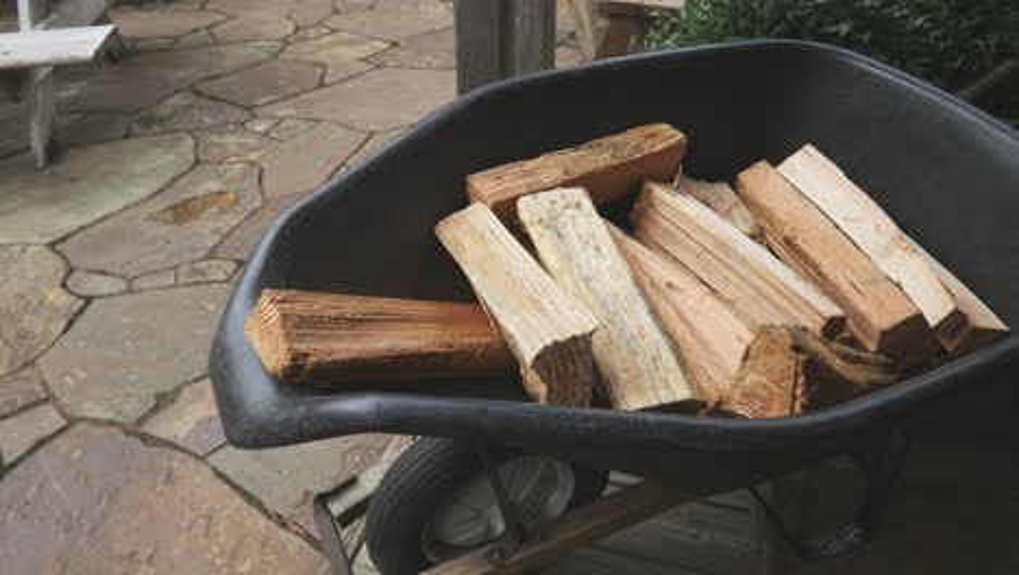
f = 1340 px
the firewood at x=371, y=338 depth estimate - 77.4 inches
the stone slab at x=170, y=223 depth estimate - 150.2 inches
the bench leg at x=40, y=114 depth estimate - 164.4 inches
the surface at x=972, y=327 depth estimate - 84.8 inches
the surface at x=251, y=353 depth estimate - 71.2 inches
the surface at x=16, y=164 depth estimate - 167.9 inches
